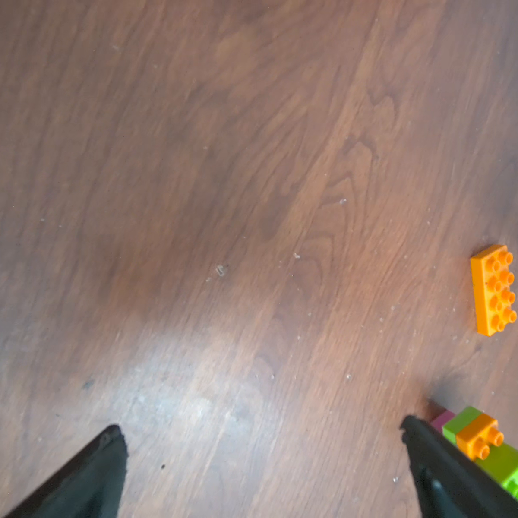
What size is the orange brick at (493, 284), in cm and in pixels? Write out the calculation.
True size ≈ 6.6 cm
Opposite edges: (490, 247), (499, 331)
Size in the image = sqrt((499 - 490)^2 + (331 - 247)^2) = 84 px
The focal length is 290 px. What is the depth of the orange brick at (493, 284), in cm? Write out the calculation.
Depth = focal length * true size / size in the image = 290 * 6.6 / 84 = 22.8 cm
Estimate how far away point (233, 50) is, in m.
0.14
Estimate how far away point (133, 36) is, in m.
0.12
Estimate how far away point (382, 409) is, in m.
0.21
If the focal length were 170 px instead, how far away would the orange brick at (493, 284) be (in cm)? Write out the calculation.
Depth = focal length * true size / size in the image = 170 * 6.6 / 84 = 13.4 cm
